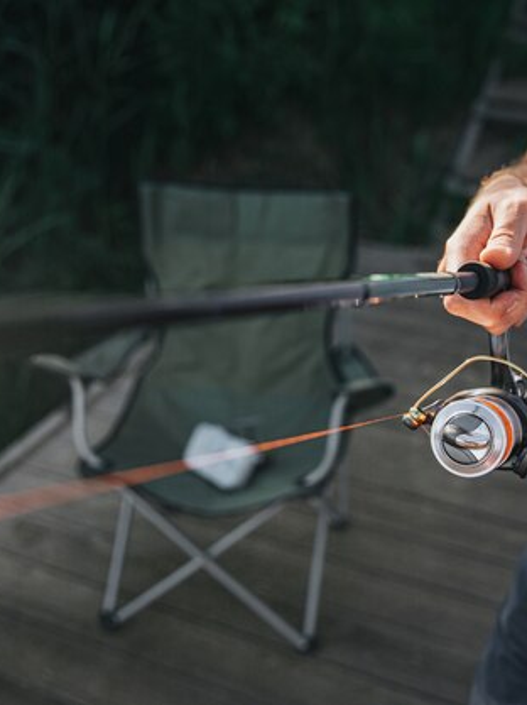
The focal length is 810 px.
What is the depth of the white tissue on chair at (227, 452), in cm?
231.6
